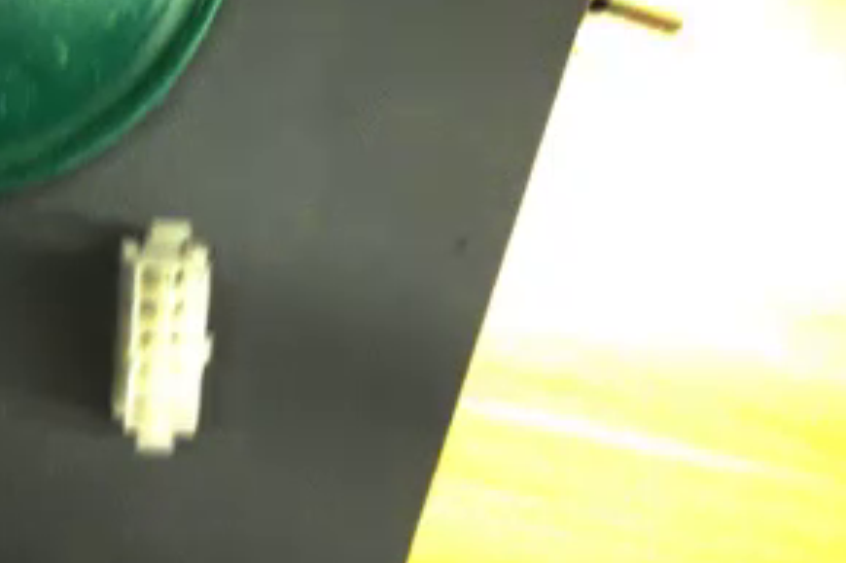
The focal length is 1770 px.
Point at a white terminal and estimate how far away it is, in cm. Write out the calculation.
Pixel: (161, 357)
Edge pixels: (158, 454), (171, 221)
Size in the image = √((171 − 158)² + (454 − 221)²) = 233 px
True size ≈ 3.1 cm
Distance from the camera = focal length × true size / size in the image = 1770 × 3.1 / 233 = 23.5 cm
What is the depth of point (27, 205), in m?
0.233
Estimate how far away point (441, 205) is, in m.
0.241
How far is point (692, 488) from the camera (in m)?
0.258
